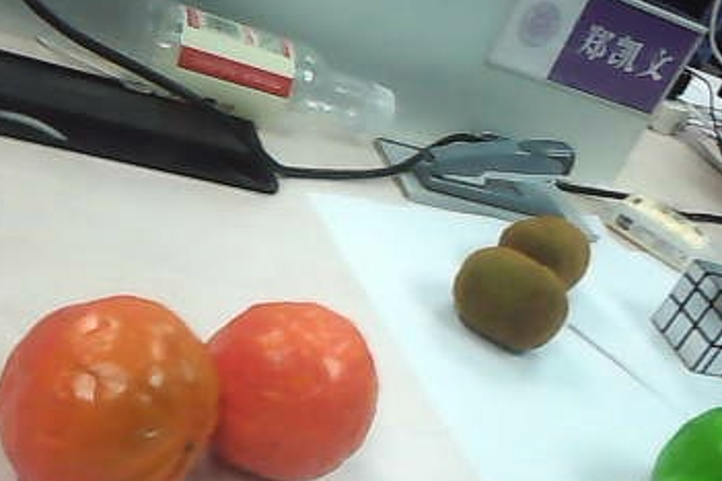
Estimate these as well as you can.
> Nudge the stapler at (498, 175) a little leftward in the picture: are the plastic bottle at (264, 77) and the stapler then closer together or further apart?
Closer together.
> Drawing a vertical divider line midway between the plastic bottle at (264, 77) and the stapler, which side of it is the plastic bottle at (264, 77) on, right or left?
Left.
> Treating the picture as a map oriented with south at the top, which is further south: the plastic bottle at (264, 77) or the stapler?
The plastic bottle.
